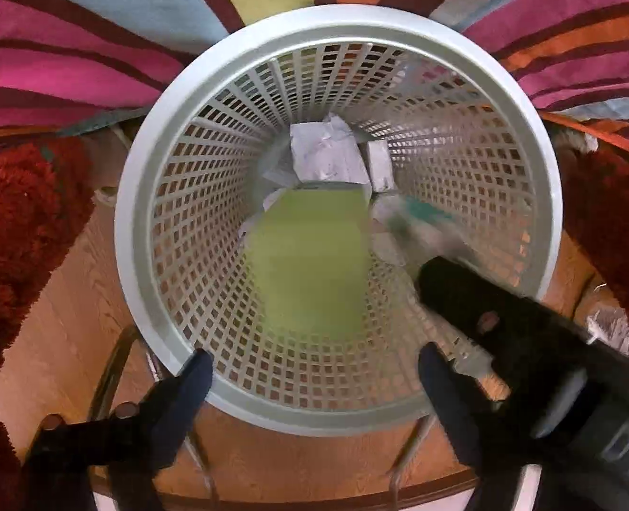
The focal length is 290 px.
[request] depth of the spot at pixel 247,184
Tell me briefly.
[reply] Estimated at 28.3 centimetres.
[request] What is the distance between the camera and the spot at pixel 102,112? Tell me briefly.
[reply] Close to 14.9 centimetres.
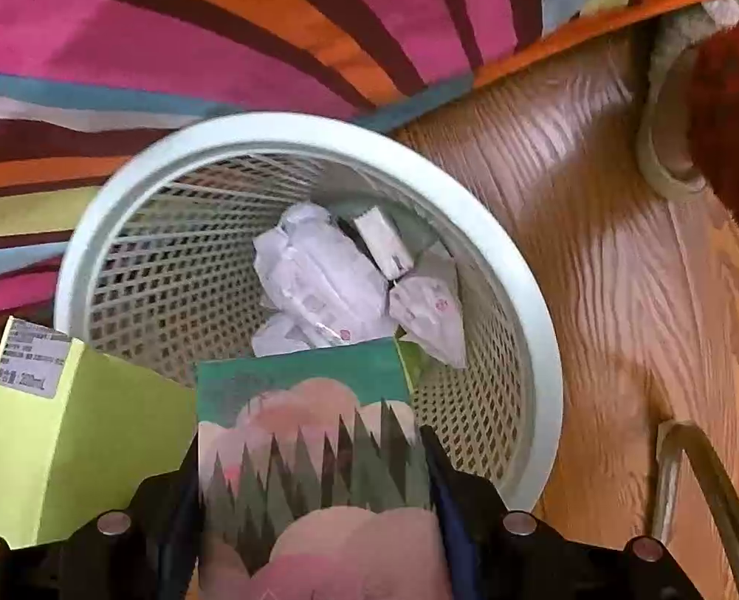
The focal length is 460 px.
[request] depth of the spot at pixel 447,291
Tell me briefly.
[reply] Estimated at 29.5 centimetres.
[request] What is the distance between the camera and the spot at pixel 665,457? Tell me briefly.
[reply] Close to 35.3 centimetres.
